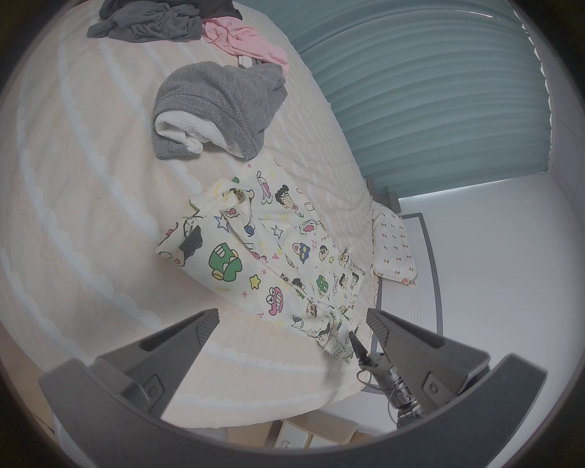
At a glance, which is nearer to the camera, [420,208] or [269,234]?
[269,234]

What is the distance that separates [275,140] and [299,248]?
0.25m

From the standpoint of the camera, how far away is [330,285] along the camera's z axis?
420 millimetres

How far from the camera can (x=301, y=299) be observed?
1.014 feet

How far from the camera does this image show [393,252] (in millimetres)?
1002

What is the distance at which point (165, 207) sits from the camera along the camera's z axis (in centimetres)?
14.9

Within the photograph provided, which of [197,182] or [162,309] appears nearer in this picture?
[162,309]

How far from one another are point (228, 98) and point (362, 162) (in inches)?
62.68

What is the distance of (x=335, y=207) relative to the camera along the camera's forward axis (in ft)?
1.76

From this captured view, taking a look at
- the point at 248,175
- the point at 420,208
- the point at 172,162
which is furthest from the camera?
the point at 420,208

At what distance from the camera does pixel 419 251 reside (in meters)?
1.07

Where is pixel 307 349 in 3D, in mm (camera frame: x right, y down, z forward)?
(36, 260, 307)

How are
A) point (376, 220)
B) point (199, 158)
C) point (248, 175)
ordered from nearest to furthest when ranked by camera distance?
1. point (199, 158)
2. point (248, 175)
3. point (376, 220)

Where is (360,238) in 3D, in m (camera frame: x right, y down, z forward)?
(0.348, 0.025, 0.763)

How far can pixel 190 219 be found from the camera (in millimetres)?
157

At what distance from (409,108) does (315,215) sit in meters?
1.39

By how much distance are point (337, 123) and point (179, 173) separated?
3.586 feet

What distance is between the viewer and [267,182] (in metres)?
0.29

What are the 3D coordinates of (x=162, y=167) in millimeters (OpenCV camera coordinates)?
(-155, -80, 149)

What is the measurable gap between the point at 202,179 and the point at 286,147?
0.823 feet

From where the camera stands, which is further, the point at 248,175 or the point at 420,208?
the point at 420,208

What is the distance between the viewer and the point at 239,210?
0.19 m

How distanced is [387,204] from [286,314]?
157.5 cm
